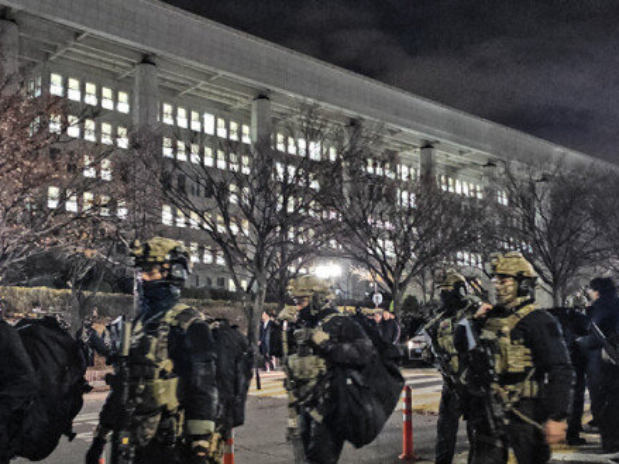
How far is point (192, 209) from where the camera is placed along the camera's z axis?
2416cm

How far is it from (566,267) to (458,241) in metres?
11.4

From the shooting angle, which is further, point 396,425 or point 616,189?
point 616,189

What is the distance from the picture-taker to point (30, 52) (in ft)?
146

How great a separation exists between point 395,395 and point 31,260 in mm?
30277

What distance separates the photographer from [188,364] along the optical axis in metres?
4.11

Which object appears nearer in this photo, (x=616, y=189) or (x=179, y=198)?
(x=179, y=198)

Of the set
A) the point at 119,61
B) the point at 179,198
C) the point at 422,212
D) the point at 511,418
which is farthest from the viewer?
the point at 119,61

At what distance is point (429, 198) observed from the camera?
3098 cm

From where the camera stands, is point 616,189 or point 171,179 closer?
point 171,179

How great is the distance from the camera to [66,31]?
42842mm

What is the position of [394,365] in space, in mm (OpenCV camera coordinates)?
(806, 1283, 6370)

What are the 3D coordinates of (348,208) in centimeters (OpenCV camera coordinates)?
(173, -106, 2931)

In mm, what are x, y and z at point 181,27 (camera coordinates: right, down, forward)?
(-9359, -14902, 47653)

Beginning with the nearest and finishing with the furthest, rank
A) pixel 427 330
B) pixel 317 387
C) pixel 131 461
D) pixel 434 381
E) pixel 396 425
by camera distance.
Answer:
pixel 131 461, pixel 317 387, pixel 427 330, pixel 396 425, pixel 434 381

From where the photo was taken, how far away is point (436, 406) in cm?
1329

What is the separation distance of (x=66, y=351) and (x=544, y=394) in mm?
3436

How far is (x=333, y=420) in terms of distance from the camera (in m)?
5.73

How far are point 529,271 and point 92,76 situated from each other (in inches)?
1928

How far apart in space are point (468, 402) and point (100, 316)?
2818 centimetres

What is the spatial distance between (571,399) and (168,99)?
171ft

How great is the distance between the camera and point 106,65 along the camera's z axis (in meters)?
48.2

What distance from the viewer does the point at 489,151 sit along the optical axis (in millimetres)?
74775
